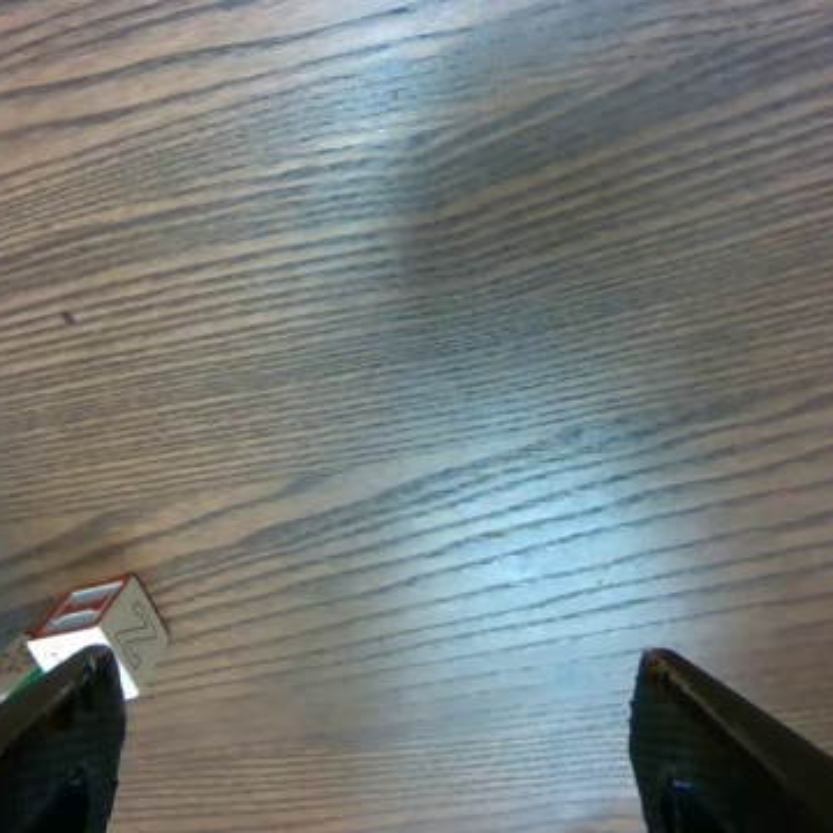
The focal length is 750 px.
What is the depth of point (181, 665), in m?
0.29
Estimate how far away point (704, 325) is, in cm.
20.2
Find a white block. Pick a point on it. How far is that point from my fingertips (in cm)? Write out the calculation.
Where the fingertips would meet: at (371, 689), depth: about 9.5 cm
White block: at (105, 614), depth: about 25.1 cm
Forward = object depth - fingertip depth = 25.1 - 9.5 = 15.6 cm
Right of the fingertips: about -9.0 cm
Down from the fingertips: about 3.2 cm
Distance = sqrt(forward^2 + right^2 + down^2) = sqrt(15.6^2 + (-9.0)^2 + 3.2^2) = 18.3 cm
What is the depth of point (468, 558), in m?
0.24
